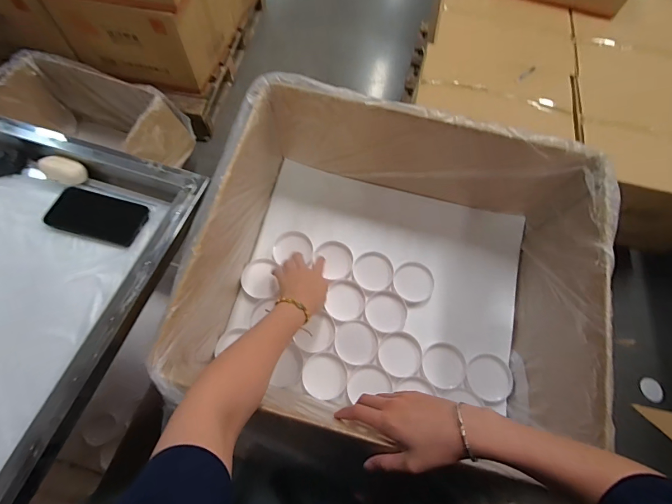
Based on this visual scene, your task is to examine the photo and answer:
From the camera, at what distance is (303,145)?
64.9cm

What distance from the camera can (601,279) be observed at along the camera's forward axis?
45.0 centimetres

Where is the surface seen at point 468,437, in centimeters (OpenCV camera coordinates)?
(13.4, 18.8, 34.4)

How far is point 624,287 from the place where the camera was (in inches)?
56.04

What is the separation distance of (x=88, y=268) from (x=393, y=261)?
53.3cm

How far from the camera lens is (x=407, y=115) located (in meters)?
0.53

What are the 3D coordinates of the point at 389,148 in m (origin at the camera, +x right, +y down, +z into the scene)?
(0.097, -0.188, 0.614)

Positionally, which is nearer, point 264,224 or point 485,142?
point 485,142

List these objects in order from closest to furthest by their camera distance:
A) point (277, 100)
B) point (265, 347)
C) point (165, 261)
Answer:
point (265, 347) < point (165, 261) < point (277, 100)

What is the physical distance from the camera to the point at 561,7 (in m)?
1.45

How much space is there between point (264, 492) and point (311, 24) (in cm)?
242.8

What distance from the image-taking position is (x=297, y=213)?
0.71m

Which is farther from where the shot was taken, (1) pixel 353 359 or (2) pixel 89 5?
(2) pixel 89 5

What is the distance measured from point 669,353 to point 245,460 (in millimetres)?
1729

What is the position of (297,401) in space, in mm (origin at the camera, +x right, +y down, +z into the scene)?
(-62, 243, 550)

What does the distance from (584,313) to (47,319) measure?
2.436 feet

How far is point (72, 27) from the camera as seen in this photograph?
4.405 ft

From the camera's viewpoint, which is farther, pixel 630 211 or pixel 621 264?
pixel 621 264

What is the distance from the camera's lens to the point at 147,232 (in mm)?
538

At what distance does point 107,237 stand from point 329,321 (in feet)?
1.28

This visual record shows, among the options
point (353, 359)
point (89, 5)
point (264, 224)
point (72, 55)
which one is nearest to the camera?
point (353, 359)

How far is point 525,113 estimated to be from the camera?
3.880 ft

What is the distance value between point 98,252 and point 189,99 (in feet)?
4.12
